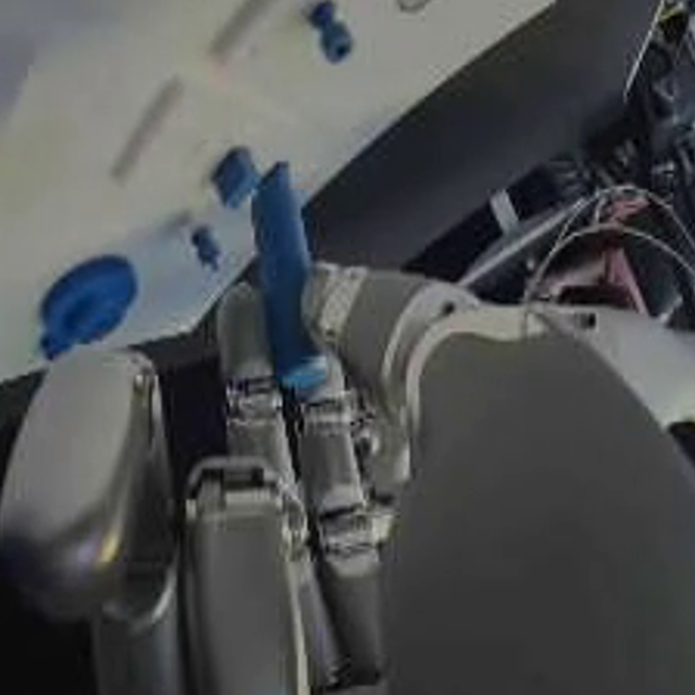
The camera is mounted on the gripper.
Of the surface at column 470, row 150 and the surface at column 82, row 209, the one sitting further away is the surface at column 470, row 150.
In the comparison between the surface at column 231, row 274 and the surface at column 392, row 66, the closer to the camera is the surface at column 392, row 66.
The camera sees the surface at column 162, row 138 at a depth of 183 millimetres.
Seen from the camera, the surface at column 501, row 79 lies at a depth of 310 millimetres.
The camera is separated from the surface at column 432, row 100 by 293 millimetres.
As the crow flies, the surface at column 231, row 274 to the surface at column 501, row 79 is 264 millimetres.
